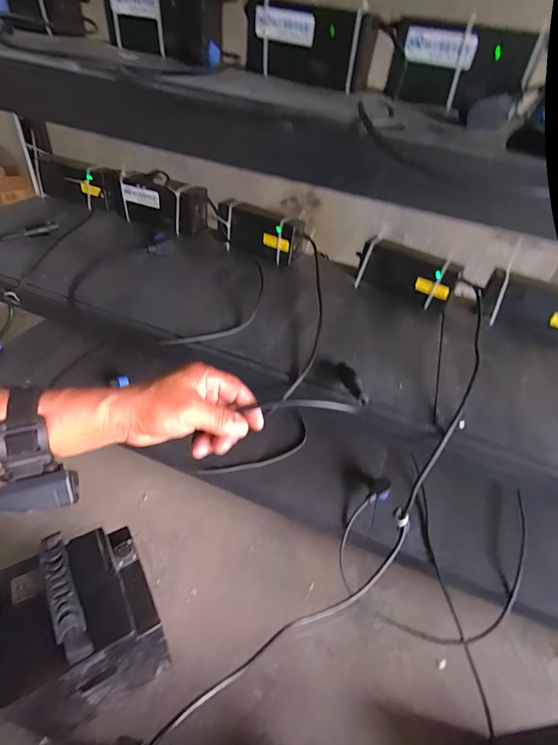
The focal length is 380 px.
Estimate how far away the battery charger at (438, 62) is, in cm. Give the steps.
Opposite edges: (392, 53), (525, 72)
Actual size ≈ 17.9 cm
Size in the image = √((525 - 392)² + (72 - 53)²) = 134 px
Depth = focal length · actual size / size in the image = 380 · 17.9 / 134 = 50.8 cm
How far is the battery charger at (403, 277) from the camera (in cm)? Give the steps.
Opposite edges: (359, 257), (455, 289)
Actual size ≈ 18.4 cm
Size in the image = √((455 - 359)² + (289 - 257)²) = 101 px
Depth = focal length · actual size / size in the image = 380 · 18.4 / 101 = 69.2 cm
